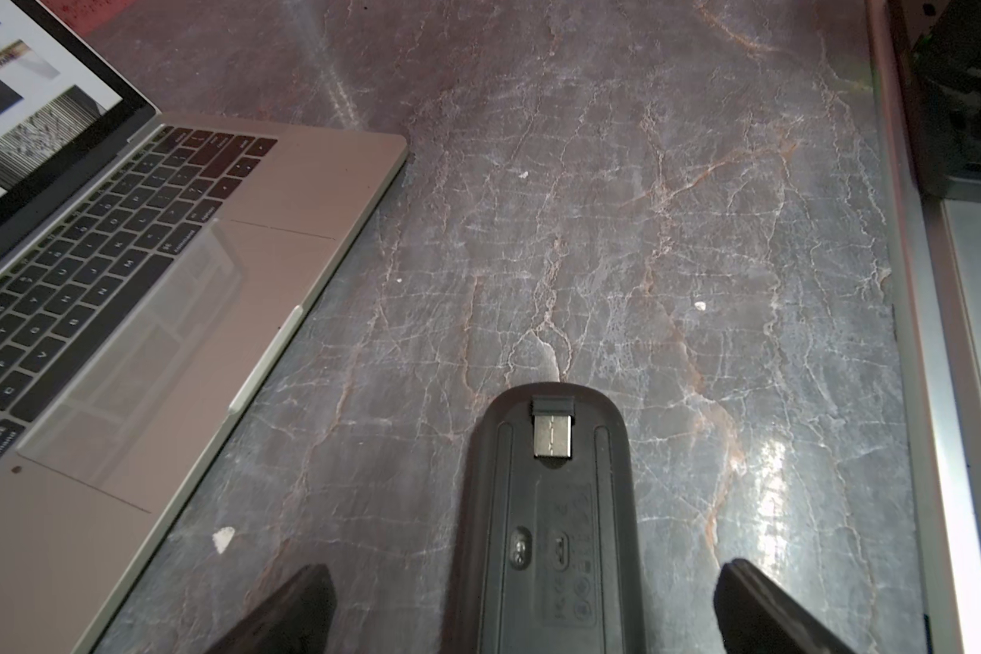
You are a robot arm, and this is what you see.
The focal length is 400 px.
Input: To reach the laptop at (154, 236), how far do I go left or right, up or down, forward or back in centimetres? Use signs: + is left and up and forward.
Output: +22, +4, +17
